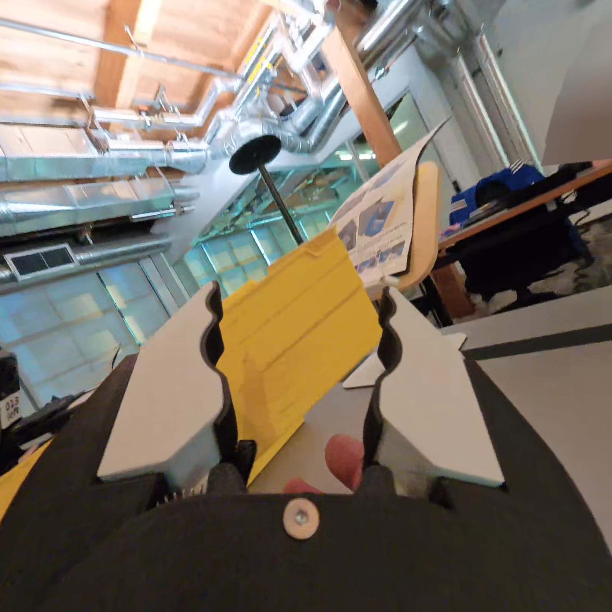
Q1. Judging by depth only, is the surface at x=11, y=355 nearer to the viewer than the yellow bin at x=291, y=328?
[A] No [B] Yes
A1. A

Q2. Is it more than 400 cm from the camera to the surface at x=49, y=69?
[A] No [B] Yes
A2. A

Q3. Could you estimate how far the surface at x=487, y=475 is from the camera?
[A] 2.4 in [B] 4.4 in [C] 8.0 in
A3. A

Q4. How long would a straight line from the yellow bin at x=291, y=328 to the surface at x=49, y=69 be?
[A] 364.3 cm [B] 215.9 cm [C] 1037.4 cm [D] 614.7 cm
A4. A

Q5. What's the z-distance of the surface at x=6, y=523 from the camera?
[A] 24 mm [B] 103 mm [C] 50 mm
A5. C

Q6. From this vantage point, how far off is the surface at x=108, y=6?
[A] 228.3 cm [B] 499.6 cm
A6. A

